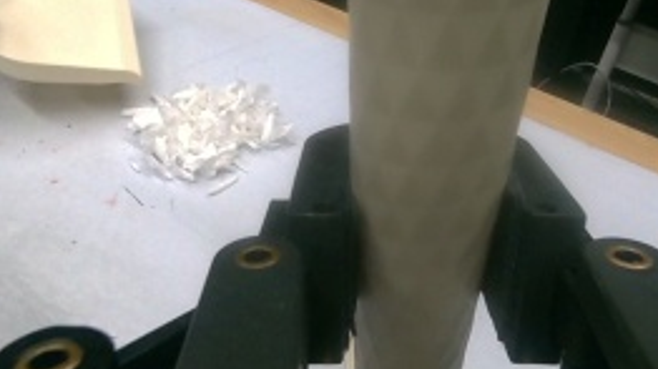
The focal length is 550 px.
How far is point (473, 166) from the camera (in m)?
0.074
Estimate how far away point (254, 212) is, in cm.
34.8
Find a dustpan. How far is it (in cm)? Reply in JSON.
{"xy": [53, 11], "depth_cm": 43.9}
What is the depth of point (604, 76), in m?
1.630
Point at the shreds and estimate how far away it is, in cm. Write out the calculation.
Location: (204, 134)
Edge pixels: (143, 150), (277, 106)
Apparent span = √((277 − 143)² + (150 − 106)²) = 141 px
Physical span ≈ 10.9 cm
Distance from the camera = focal length × physical span ÷ apparent span = 550 × 10.9 ÷ 141 = 42.5 cm
